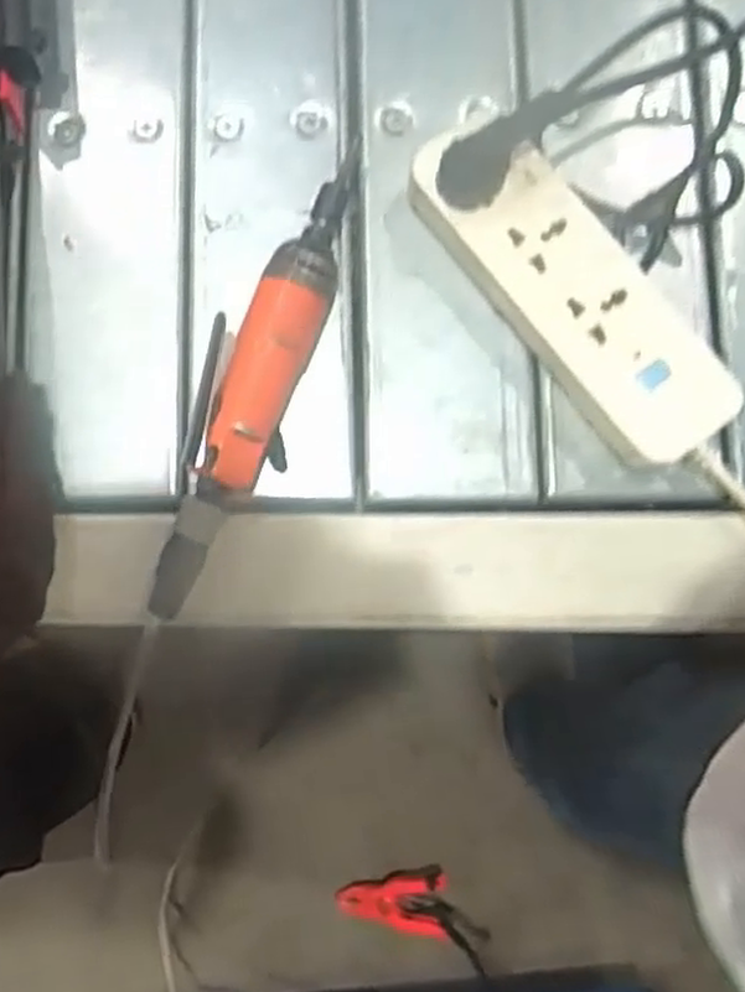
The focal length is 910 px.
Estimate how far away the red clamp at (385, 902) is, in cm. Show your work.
Edge pixels: (336, 891), (443, 891)
Real span across the line of sight ≈ 13.3 cm
Span in pixels = 443 - 336 = 107 px
Distance from the camera = focal length * real span / span in pixels = 910 * 13.3 / 107 = 113.1 cm
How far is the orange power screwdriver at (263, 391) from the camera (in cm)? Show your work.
Edge pixels: (353, 156), (148, 621)
Real span across the line of sight ≈ 28.0 cm
Span in pixels = sqrt((353 - 148)^2 + (621 - 156)^2) = 508 px
Distance from the camera = focal length * real span / span in pixels = 910 * 28.0 / 508 = 50.2 cm
